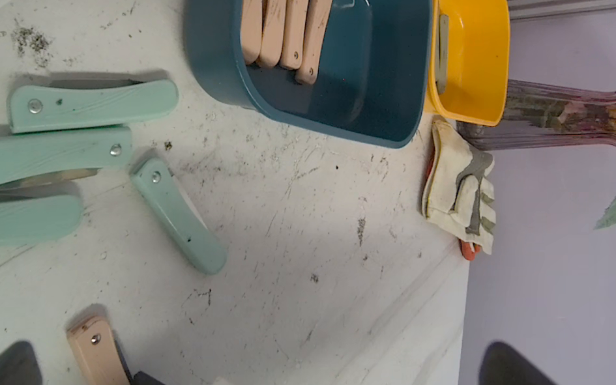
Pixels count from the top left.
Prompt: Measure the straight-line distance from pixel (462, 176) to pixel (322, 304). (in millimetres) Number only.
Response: 319

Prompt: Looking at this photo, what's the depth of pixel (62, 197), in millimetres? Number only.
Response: 223

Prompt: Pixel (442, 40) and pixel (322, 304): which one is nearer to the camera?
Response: pixel (322, 304)

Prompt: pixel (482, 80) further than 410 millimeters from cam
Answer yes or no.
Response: Yes.

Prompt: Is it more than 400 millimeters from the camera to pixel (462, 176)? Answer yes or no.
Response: Yes.

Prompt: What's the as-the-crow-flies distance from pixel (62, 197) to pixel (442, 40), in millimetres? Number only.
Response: 495

